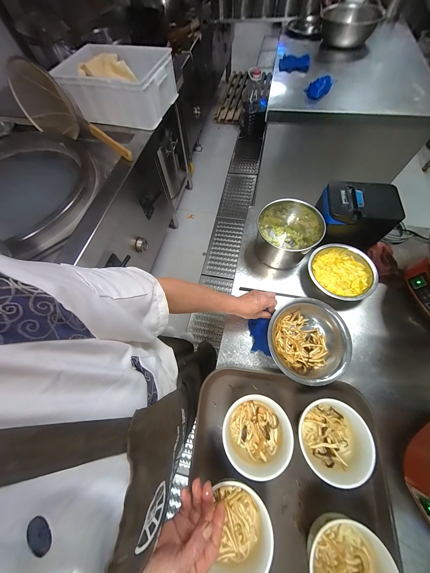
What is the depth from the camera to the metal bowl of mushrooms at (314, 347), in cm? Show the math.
Opposite edges: (309, 298), (309, 386)
Physical size across the view ≈ 21.0 cm
Size in pixels = 386 - 298 = 88 px
Focal length ≈ 190 px
Depth = focal length * physical size / size in pixels = 190 * 21.0 / 88 = 45.3 cm
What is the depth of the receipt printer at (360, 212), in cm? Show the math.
Opposite edges: (315, 207), (403, 207)
Physical size across the view ≈ 24.8 cm
Size in pixels = 403 - 315 = 88 px
Depth = focal length * physical size / size in pixels = 190 * 24.8 / 88 = 53.5 cm
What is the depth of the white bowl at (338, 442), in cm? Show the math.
Opposite edges: (337, 400), (337, 488)
Physical size across the view ≈ 17.4 cm
Size in pixels = 488 - 400 = 88 px
Depth = focal length * physical size / size in pixels = 190 * 17.4 / 88 = 37.6 cm
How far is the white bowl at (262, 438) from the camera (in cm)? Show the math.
Opposite edges: (257, 394), (257, 481)
Physical size across the view ≈ 17.7 cm
Size in pixels = 481 - 394 = 87 px
Depth = focal length * physical size / size in pixels = 190 * 17.7 / 87 = 38.7 cm
